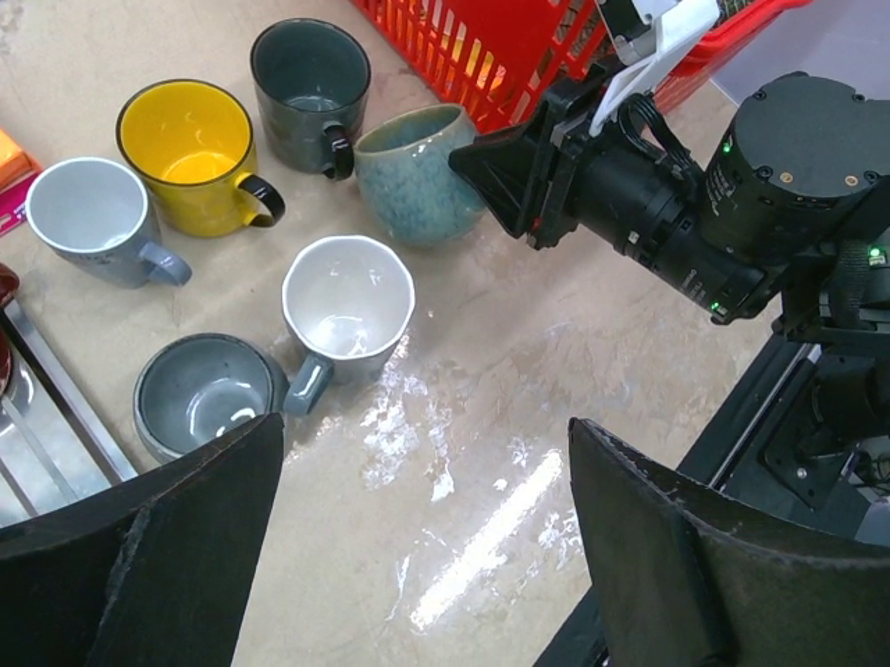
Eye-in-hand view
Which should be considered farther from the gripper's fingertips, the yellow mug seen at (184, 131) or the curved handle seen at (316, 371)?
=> the yellow mug
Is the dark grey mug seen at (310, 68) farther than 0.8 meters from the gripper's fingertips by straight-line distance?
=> no
